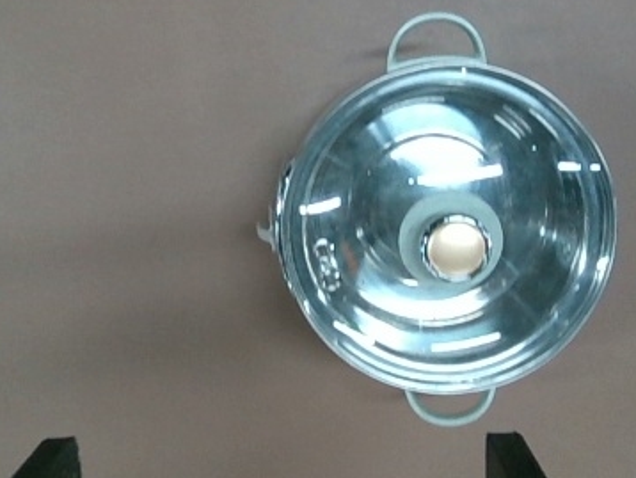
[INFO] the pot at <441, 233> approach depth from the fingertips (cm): 28
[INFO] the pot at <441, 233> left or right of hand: right
